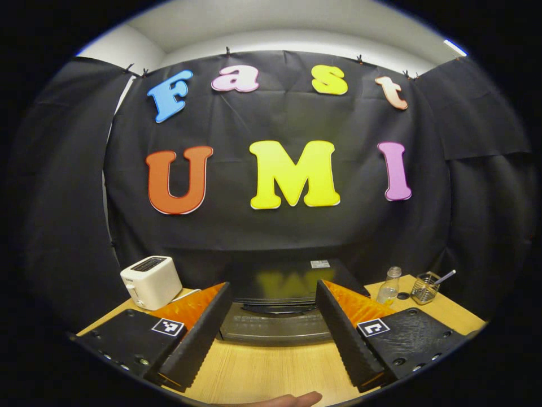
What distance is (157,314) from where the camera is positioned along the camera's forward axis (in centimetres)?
7.0

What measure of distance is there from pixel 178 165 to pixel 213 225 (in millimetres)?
298

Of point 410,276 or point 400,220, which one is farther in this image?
point 400,220

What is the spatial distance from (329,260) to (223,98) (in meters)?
0.81

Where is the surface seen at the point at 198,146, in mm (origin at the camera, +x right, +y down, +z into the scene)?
(-286, -256, 639)

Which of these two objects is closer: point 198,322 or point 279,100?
point 198,322

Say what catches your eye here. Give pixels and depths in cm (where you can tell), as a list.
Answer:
- closed electric oven (279, 308): 25.1 cm
- toaster (151, 281): 38.4 cm
- wooden desk (279, 367)

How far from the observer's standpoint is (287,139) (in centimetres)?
66.2

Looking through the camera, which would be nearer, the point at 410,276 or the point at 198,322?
the point at 198,322

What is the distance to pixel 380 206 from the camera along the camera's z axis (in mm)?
616

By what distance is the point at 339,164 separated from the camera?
64.2 centimetres

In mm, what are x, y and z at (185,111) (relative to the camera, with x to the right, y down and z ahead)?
(-379, -463, 635)

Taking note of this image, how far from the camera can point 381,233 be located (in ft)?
2.03

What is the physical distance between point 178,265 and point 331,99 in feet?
3.37

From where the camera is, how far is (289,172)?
63.8cm

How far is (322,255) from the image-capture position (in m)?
0.62

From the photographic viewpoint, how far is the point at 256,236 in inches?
24.28

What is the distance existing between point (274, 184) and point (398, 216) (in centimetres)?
53.4
